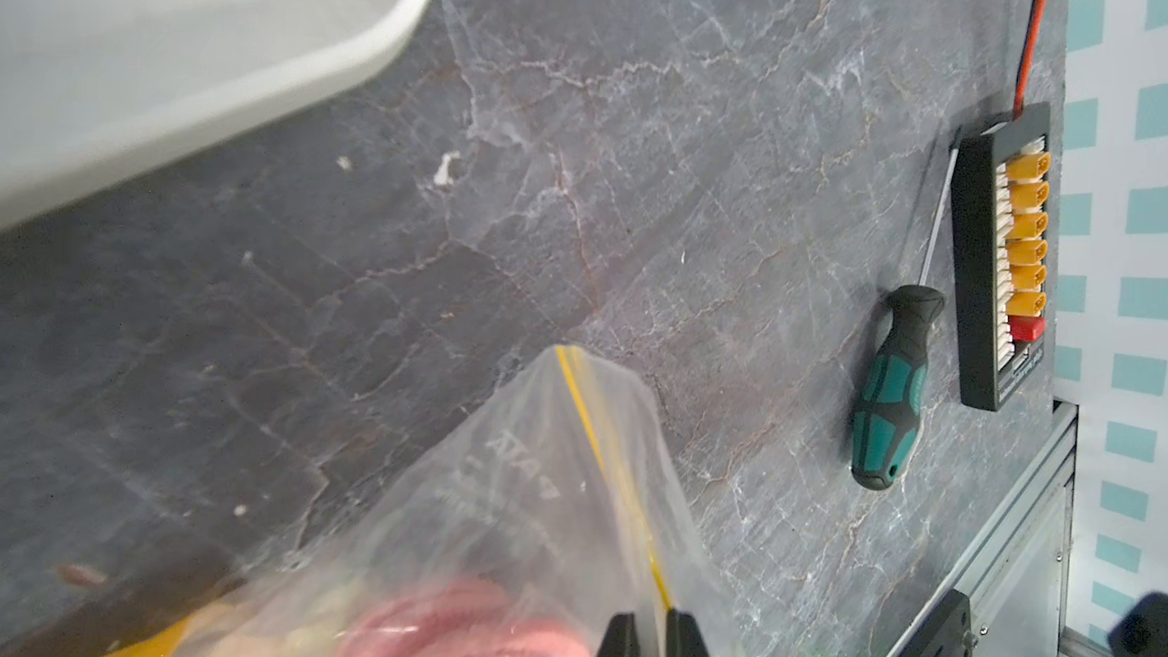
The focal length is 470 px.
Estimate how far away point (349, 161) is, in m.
0.10
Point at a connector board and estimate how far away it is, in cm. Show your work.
Position in the image: (999, 192)
Edges: (994, 410), (1003, 122)
Span in the image = √((1003 − 994)² + (410 − 122)²) = 288 px
Physical span ≈ 14.1 cm
Distance from the camera = focal length × physical span ÷ span in the image = 470 × 14.1 ÷ 288 = 23.0 cm
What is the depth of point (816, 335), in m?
0.20
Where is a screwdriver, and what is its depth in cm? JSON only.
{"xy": [886, 420], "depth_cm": 20.3}
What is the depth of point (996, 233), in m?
0.23
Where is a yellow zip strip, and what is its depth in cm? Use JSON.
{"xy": [568, 354], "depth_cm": 13.3}
